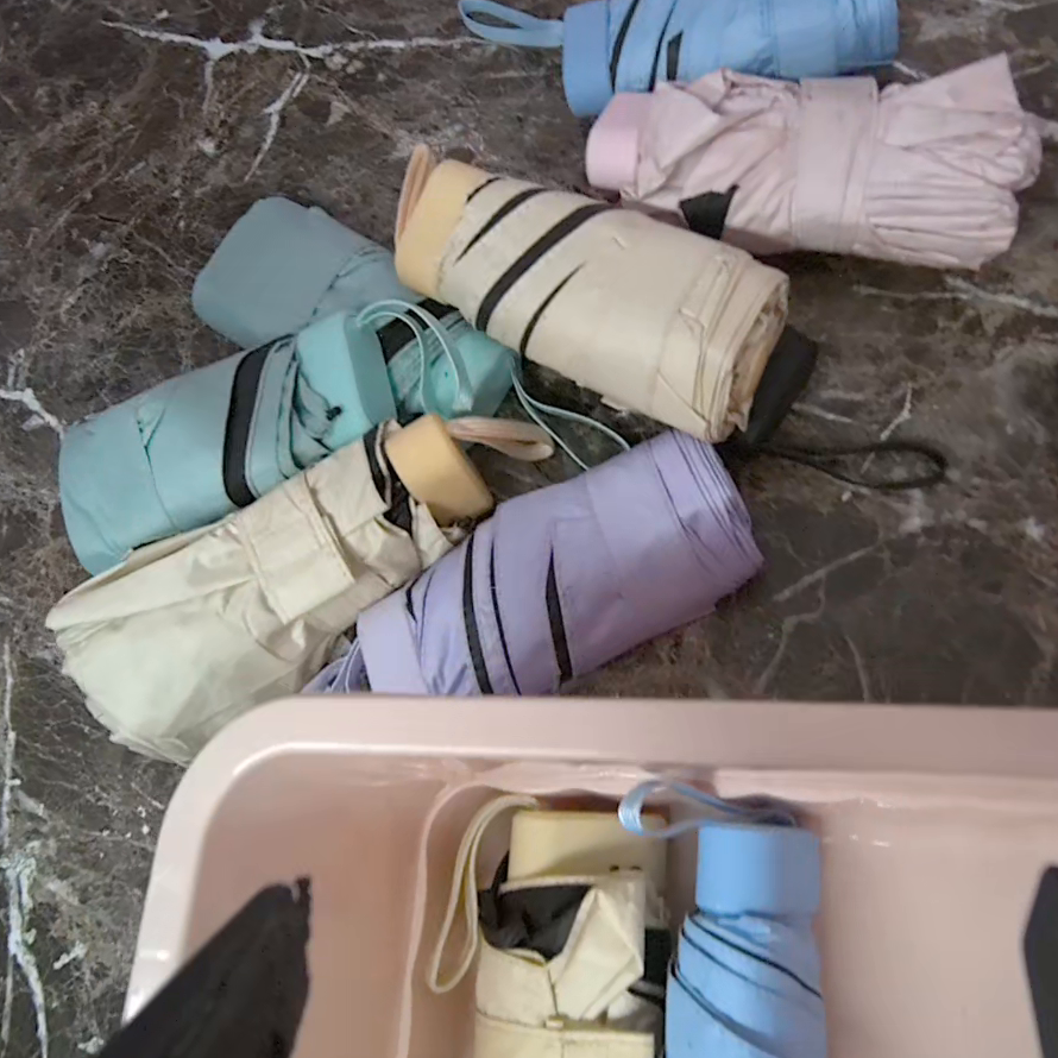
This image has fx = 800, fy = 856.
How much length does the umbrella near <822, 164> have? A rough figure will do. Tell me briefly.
My estimate is 17 cm.
